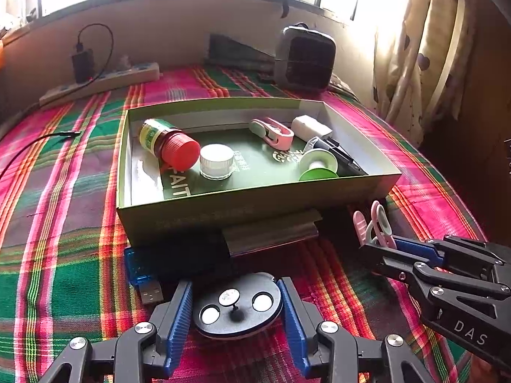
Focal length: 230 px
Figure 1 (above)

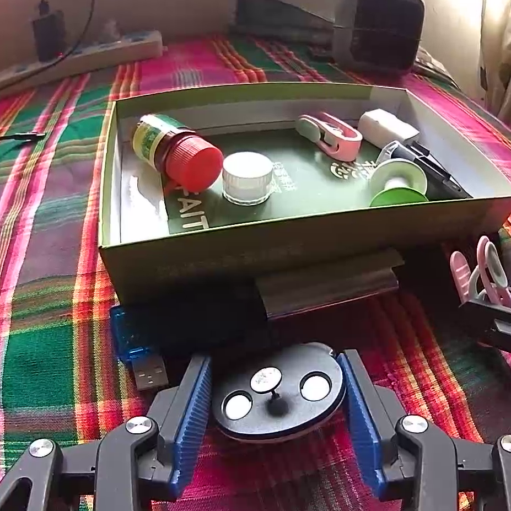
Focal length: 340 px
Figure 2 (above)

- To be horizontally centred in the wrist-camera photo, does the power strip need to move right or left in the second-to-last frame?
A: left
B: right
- B
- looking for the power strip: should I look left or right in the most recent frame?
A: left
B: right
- A
